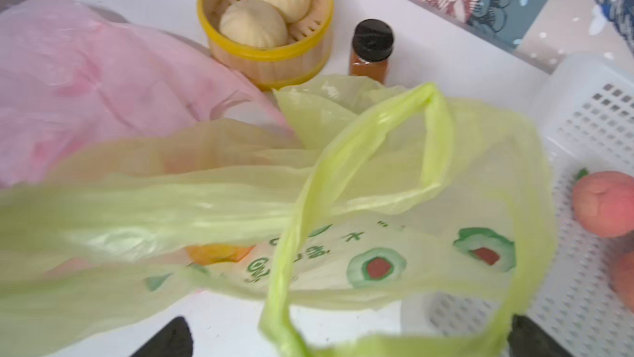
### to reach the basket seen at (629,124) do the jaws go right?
Yes.

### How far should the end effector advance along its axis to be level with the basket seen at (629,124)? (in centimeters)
26.5 centimeters or so.

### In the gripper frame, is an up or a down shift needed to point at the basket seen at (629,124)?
You'd move down.

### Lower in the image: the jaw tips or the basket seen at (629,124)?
In the image, the jaw tips appear lower than the basket seen at (629,124).

